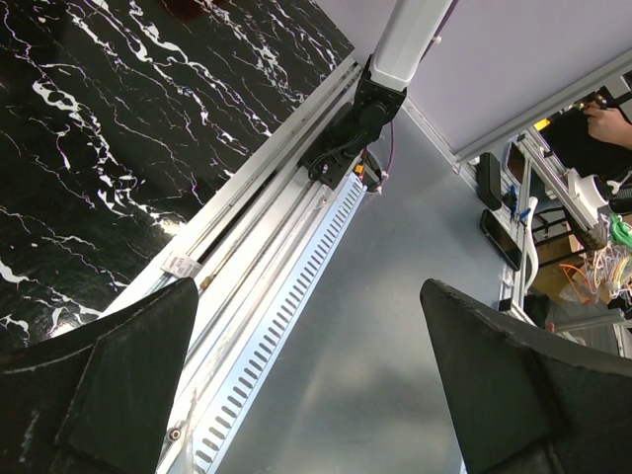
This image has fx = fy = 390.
(1) camera to the metal rail at (268, 247) distance pls
a: 48 centimeters
b: 70 centimeters
c: 33 centimeters
d: 23 centimeters
Solution: a
(2) Could you check which is nearer to the camera, the point at (516, 140) or the point at (295, 399)?
a: the point at (516, 140)
b: the point at (295, 399)
Solution: b
(3) From the camera, how far is the point at (325, 350)?
a: 48 centimeters
b: 192 centimeters
c: 96 centimeters
Solution: a
(4) Could you estimate how far the point at (206, 22) is from the camera?
a: 121 centimeters
b: 56 centimeters
c: 260 centimeters
d: 561 centimeters
Solution: b
(5) which one is more distant the point at (353, 380) or the point at (530, 436)
a: the point at (353, 380)
b: the point at (530, 436)
Solution: a
(6) how far is it the metal rail at (268, 247) to the point at (516, 140)
a: 102 centimeters
b: 214 centimeters
Solution: a
(7) Tell me the distance from the camera to the point at (338, 234).
a: 101 centimeters
b: 57 centimeters
Solution: b
(8) Please estimate how far the point at (295, 399) lies from the point at (206, 22).
a: 114 centimeters
b: 53 centimeters
c: 78 centimeters
Solution: b
